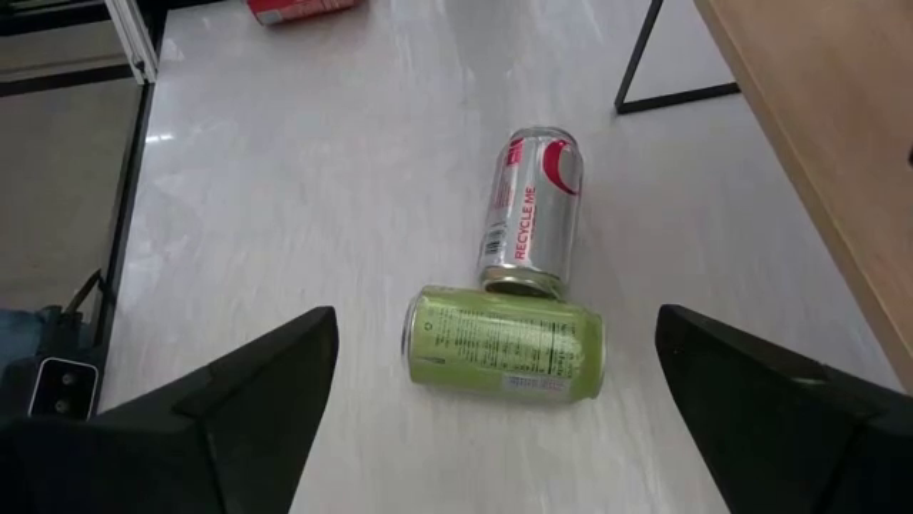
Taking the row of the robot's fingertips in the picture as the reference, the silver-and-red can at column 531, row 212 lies above it.
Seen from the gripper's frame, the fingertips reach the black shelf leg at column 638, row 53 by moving 127 mm right, 77 mm up and 285 mm forward.
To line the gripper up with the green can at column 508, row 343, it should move 20 mm right and 89 mm down.
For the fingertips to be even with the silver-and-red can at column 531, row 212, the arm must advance 201 mm.
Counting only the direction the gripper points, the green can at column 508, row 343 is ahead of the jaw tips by 143 mm.
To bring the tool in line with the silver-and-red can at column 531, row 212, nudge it right.
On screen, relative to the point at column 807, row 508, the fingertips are higher.
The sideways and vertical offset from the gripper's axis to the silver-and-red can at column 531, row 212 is 39 mm right and 24 mm down.
